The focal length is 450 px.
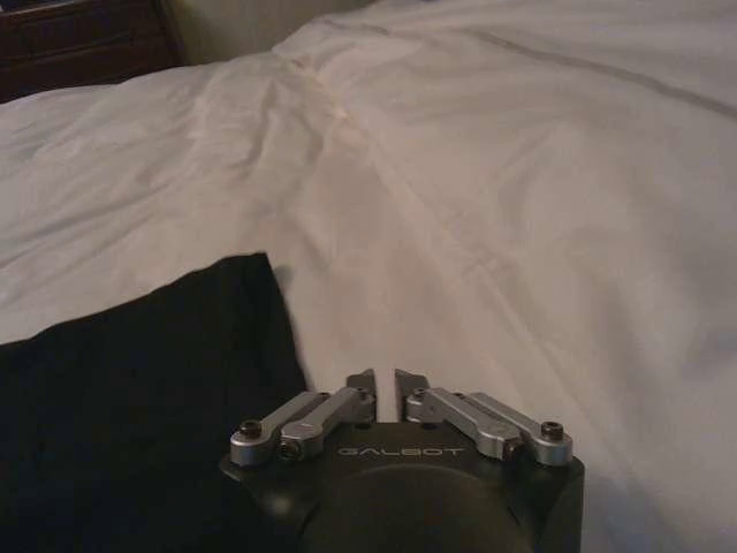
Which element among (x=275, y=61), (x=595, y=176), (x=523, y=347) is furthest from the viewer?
(x=275, y=61)

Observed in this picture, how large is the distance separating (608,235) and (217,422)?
23.4cm

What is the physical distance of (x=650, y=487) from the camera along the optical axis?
6.57 inches

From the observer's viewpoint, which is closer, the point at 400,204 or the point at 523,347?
the point at 523,347

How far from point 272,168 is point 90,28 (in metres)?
2.701

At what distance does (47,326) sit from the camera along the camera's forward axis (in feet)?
1.163

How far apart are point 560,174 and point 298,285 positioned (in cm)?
19.5

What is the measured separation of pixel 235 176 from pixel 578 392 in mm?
455

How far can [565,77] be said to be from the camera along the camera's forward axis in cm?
36.9

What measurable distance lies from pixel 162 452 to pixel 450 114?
33.8cm

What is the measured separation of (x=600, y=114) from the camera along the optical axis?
0.309 m

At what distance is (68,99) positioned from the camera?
1176 mm

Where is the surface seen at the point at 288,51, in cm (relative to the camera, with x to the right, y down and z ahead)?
(-19.3, -59.3, 115.9)

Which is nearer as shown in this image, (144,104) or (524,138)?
(524,138)

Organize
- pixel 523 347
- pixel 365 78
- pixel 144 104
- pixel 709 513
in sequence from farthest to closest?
pixel 144 104 > pixel 365 78 > pixel 523 347 > pixel 709 513

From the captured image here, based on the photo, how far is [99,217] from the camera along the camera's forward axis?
534 millimetres

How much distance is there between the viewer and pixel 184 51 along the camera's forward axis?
291.6cm

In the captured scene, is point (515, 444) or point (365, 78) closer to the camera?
point (515, 444)

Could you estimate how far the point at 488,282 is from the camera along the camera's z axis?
0.272m

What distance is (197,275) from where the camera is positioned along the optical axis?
34.1 cm

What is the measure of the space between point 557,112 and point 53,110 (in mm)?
1191

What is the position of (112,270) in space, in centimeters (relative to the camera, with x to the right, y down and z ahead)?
(-23.0, -0.9, 41.1)

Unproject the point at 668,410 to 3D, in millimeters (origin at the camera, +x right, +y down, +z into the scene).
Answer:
(122, 52, 179)
